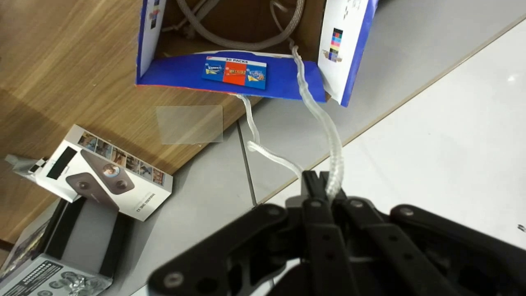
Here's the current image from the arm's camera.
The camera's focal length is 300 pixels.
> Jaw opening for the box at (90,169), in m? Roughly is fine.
0.12 m
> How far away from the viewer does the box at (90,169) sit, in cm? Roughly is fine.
59 cm
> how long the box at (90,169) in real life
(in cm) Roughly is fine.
23 cm
